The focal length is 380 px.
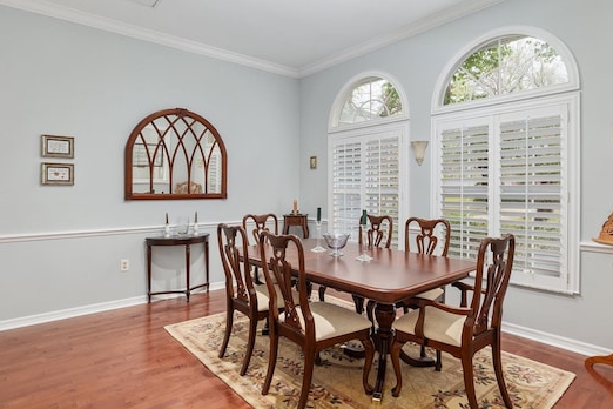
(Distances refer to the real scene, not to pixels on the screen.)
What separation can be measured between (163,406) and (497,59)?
12.4 ft

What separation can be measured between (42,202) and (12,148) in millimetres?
542

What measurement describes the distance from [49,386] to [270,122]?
149 inches

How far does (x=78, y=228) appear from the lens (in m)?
3.84

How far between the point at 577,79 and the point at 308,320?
8.93 feet

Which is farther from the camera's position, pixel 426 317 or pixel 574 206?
pixel 574 206

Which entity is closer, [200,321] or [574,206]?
[574,206]

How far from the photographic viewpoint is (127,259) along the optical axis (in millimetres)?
4146

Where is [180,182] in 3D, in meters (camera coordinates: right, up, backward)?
(-1.47, 0.26, -4.47)

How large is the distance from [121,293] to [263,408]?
2.56 m

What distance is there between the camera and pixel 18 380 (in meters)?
2.60

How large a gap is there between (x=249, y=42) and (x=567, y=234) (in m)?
3.76

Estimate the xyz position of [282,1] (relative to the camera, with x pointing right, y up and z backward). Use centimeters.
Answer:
(-22, 187, -345)

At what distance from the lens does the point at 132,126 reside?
4108mm

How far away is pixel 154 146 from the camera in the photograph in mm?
4252

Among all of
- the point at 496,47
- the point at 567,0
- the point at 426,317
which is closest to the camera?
the point at 426,317

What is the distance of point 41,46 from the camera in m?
3.56

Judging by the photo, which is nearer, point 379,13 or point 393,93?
point 379,13

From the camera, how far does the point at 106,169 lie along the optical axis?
3.97m

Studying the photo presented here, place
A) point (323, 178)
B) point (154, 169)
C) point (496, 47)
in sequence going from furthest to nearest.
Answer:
point (323, 178), point (154, 169), point (496, 47)

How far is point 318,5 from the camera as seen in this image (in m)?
3.51

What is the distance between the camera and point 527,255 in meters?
3.17

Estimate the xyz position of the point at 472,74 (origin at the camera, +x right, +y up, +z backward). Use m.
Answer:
(1.60, 1.25, -3.59)
